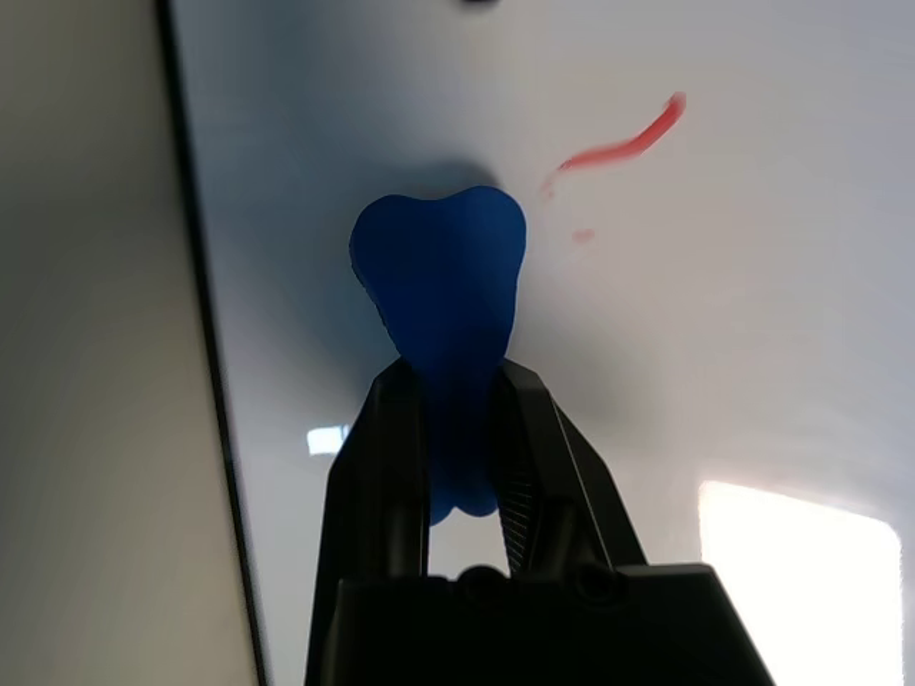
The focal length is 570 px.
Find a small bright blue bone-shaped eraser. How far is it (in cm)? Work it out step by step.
Location: (436, 263)
Endpoints: (434, 201), (467, 512)
Apparent size = sqrt((467 - 434)**2 + (512 - 201)**2) = 313 px
True size ~ 7.3 cm
Distance = focal length * true size / apparent size = 570 * 7.3 / 313 = 13.3 cm
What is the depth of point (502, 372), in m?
0.125
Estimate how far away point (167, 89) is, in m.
0.138
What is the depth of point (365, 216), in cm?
11.9
